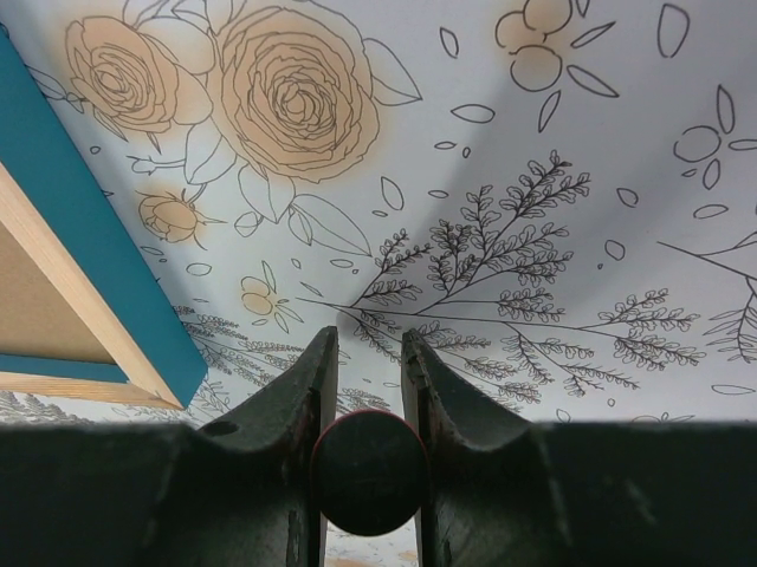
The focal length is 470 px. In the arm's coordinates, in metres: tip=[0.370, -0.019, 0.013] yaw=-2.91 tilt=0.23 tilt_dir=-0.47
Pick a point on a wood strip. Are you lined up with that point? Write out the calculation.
Wood strip: pixel (19, 215)
Spot straight below the gripper: (372, 330)
Error right in the image ≈ -0.086 m
Error up in the image ≈ 0.049 m
Image right, in the arm's axes = (cos(yaw), sin(yaw)) = (cos(-2.91), sin(-2.91)) = (-0.973, -0.230)
Image up, in the arm's axes = (-sin(yaw), cos(yaw)) = (0.230, -0.973)
Move = error right * image right + error up * image up = -0.086 * (-0.973, -0.230) + 0.049 * (0.230, -0.973) = (0.095, -0.028) m
Target = tip + move = (0.370, -0.019) + (0.095, -0.028) = (0.465, -0.047) m
Distance to move = sqrt(0.095^2 + (-0.028)^2) = 0.099 m
Lined up (within 0.02 m)? 0.099 >= 0.02, so no
